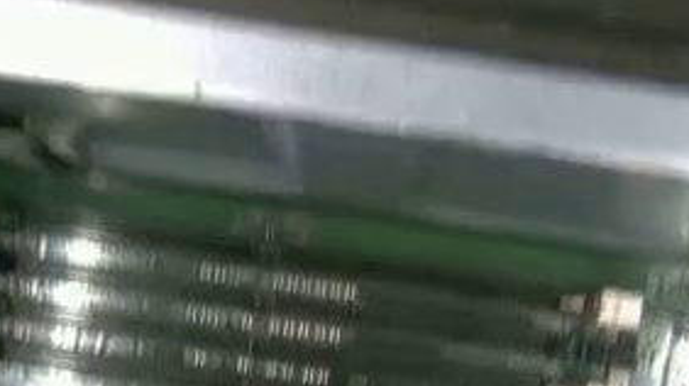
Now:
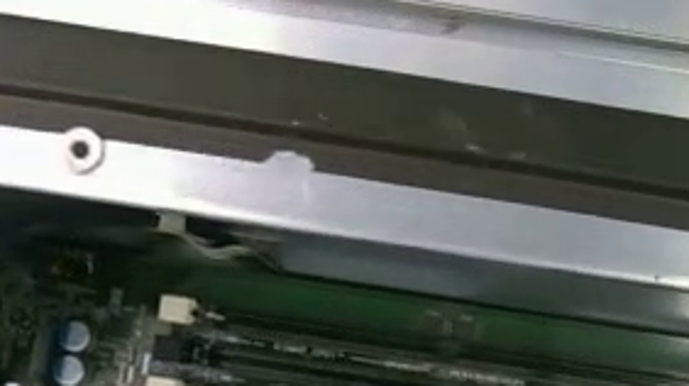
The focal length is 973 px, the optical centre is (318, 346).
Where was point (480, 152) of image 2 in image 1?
out of view
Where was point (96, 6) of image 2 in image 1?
out of view
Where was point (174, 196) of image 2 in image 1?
out of view
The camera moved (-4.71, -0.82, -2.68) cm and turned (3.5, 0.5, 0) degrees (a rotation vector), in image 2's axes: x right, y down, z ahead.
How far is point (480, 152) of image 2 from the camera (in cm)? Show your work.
Match in image 1: out of view, so can't triangulate
Depth ≈ 10.5 cm
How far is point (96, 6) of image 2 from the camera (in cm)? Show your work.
Match in image 1: out of view, so can't triangulate
Depth ≈ 28.8 cm
